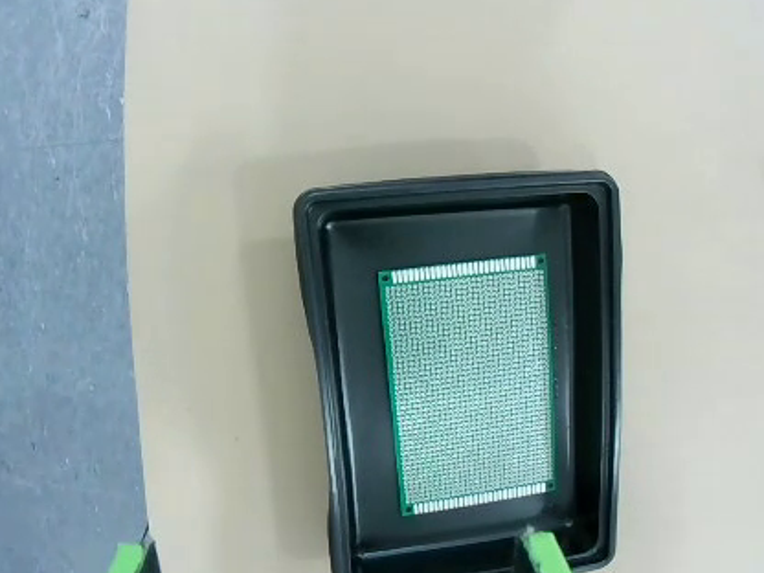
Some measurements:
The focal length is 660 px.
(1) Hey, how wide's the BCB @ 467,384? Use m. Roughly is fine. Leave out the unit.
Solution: 0.08
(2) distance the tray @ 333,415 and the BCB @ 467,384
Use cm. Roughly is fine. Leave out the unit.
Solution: 7
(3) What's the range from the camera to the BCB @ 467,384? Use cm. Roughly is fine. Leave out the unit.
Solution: 31
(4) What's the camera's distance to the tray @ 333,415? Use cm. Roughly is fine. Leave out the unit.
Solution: 27
